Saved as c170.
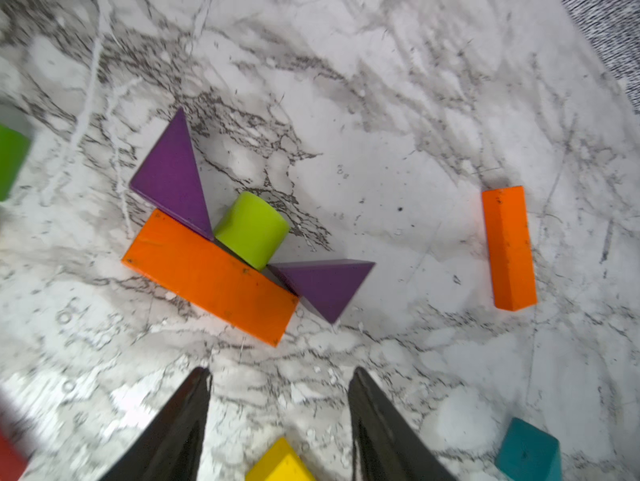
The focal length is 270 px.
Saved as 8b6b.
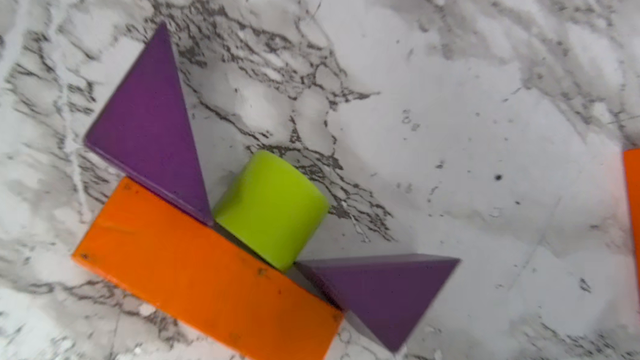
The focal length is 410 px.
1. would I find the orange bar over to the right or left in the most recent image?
Left
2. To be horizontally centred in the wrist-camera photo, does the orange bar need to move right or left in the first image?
Right
